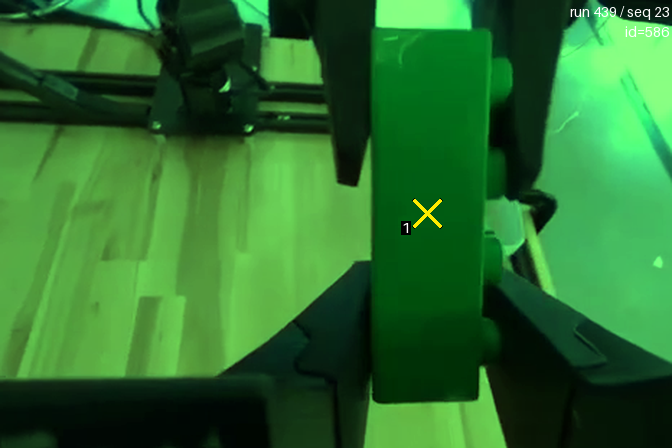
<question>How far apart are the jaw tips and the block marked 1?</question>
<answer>It's 28 mm.</answer>
